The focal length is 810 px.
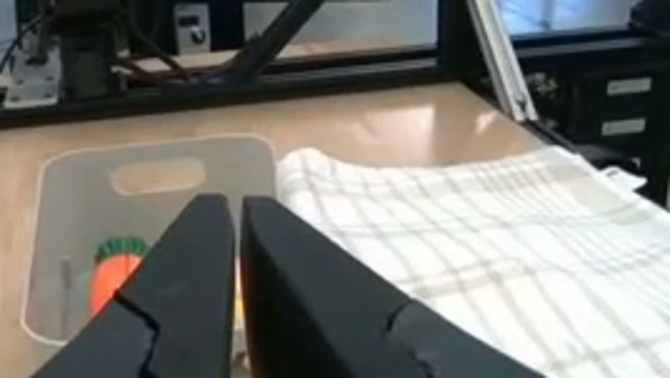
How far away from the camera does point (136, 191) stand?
49.9 cm

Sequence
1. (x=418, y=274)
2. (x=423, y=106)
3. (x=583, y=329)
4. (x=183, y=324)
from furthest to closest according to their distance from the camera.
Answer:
(x=423, y=106)
(x=418, y=274)
(x=583, y=329)
(x=183, y=324)

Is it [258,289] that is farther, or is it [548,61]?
[548,61]

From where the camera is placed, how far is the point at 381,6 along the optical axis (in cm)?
105.2

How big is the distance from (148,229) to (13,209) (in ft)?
0.44

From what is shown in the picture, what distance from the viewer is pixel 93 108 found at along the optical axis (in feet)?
2.31

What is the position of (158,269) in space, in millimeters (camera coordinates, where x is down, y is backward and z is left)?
(8, -81, 18)

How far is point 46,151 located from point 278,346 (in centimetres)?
60.9

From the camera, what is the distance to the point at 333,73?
0.77 meters

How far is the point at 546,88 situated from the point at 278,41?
10.37 inches

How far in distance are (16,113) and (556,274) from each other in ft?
1.53

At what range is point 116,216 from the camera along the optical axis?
483 millimetres

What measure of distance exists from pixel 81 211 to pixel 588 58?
537 mm

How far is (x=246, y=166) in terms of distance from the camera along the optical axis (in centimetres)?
48.5

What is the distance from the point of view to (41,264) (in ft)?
1.28

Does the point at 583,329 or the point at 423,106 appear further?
the point at 423,106

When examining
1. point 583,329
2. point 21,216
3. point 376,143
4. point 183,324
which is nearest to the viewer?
point 183,324

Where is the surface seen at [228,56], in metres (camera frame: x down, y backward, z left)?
(-0.134, -0.815, 0.109)

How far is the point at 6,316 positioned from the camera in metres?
0.45

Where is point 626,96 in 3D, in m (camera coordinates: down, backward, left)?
(-0.092, -0.841, -0.272)

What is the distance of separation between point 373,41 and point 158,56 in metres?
0.23

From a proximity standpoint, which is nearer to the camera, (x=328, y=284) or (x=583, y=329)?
(x=328, y=284)

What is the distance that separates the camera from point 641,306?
0.42m
